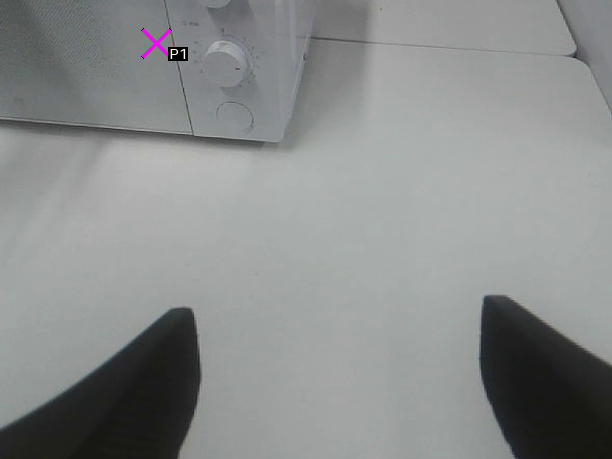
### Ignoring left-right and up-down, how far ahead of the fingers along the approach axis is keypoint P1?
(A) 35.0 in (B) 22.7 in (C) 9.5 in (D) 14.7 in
D

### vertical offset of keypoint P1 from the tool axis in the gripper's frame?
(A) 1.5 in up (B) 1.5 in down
A

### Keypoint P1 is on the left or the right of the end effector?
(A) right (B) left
B

